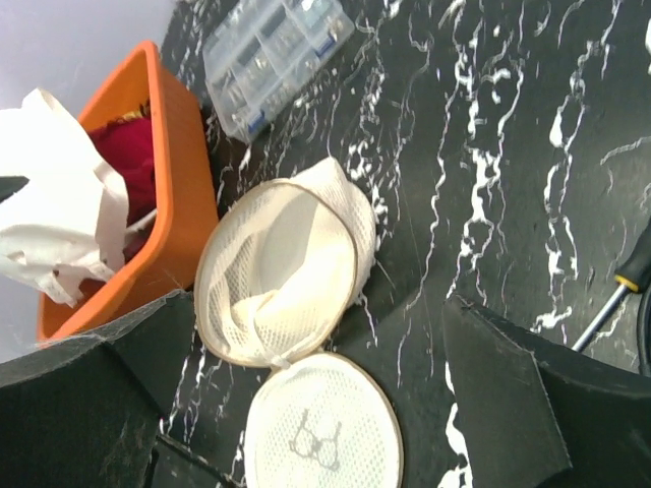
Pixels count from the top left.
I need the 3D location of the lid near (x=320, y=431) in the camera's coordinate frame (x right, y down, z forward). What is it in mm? (-15, 155, 372)
